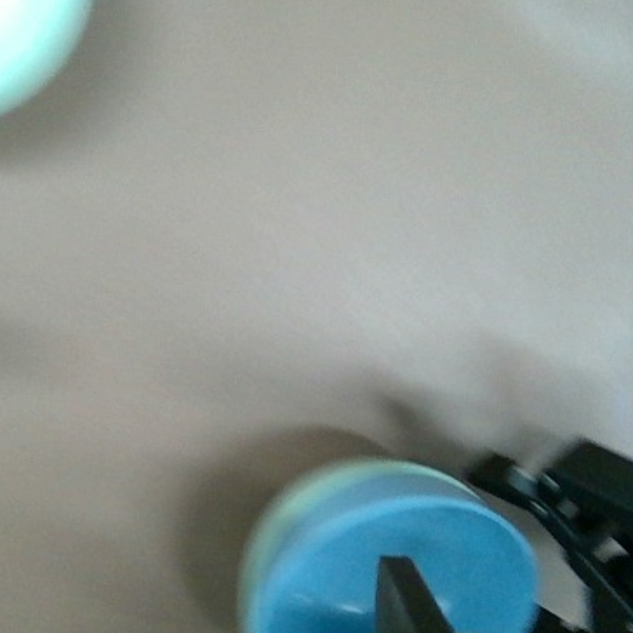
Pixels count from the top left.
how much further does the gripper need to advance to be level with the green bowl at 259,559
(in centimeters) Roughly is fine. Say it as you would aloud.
Twelve centimetres
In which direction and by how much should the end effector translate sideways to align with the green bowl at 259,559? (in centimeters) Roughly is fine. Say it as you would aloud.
Right three centimetres
